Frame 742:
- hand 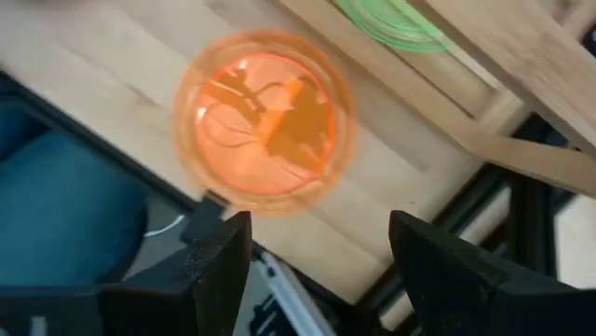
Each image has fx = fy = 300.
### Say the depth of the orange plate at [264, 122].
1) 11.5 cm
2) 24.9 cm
2) 24.9 cm

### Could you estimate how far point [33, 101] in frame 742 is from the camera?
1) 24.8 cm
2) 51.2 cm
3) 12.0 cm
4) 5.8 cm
1) 24.8 cm

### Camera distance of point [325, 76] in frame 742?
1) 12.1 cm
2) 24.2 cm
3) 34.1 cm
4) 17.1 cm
2) 24.2 cm

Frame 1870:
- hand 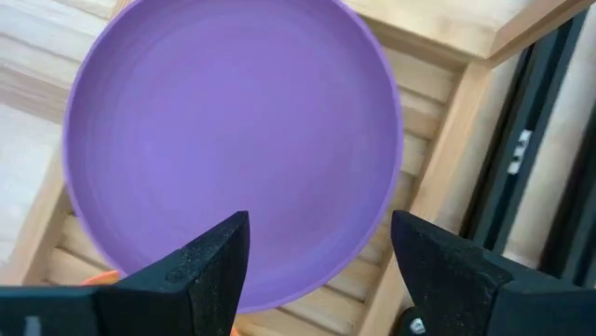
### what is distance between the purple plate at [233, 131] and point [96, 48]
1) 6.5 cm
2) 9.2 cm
2) 9.2 cm

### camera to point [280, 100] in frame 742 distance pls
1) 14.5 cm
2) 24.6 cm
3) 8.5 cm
2) 24.6 cm

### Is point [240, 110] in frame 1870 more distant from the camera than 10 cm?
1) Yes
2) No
1) Yes

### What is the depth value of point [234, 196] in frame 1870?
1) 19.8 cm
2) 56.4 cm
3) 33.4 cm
1) 19.8 cm

